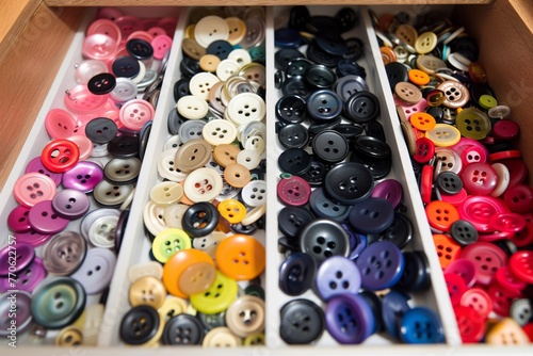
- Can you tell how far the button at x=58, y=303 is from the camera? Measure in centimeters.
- 30.5 centimeters
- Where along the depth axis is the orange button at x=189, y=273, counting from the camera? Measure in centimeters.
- 30.9 centimeters
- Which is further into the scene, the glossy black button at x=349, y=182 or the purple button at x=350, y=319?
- the glossy black button
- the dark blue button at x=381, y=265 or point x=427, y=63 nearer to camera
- the dark blue button at x=381, y=265
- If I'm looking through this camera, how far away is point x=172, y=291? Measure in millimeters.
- 309 millimeters
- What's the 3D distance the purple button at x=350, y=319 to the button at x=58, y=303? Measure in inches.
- 5.3 inches
